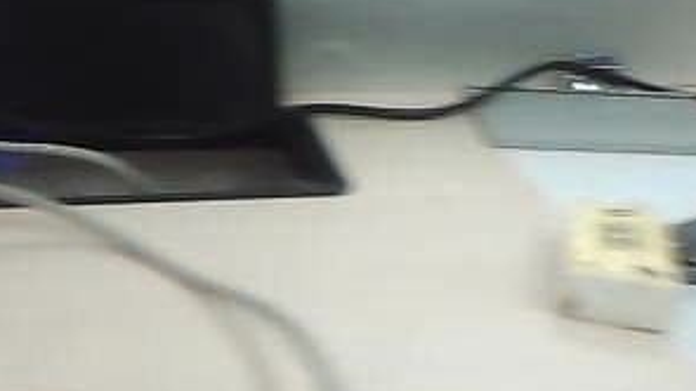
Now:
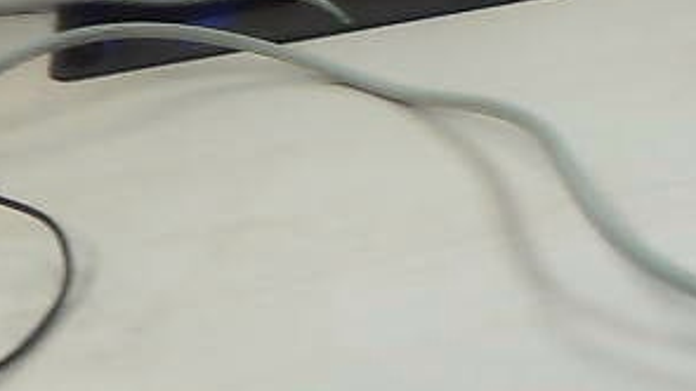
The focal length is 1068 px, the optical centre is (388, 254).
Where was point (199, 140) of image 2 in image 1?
out of view
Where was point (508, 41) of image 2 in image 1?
[288, 236]
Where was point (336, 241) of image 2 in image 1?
out of view
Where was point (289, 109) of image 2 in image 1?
[84, 277]
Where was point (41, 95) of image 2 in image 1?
out of view
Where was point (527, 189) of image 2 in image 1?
[290, 390]
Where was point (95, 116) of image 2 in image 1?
out of view
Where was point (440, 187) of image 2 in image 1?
[215, 377]
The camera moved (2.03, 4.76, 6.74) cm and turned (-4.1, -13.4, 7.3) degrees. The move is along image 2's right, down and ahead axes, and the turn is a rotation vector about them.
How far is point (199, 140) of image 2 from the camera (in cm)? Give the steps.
In image 1: out of view, so can't triangulate
Depth ≈ 45.0 cm
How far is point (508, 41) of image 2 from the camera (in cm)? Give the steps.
In image 1: (288, 236)
Lens distortion: small
Without the rotation = (288, 236) rotated by (4.1, 13.4, -7.3) degrees = (532, 156)
Parallax in y = 156 − 41 = 115 px
Pixels from centre = 156 − 254 = -98 px
Depth = (focal length × move down − pixels from centre × move ahead) / parallax = (1068 × 4.76 − (-98) × 6.74) / 115 = (5083.68 − (-660.52)) / 115 = 5744.2 / 115 = 49.9 cm
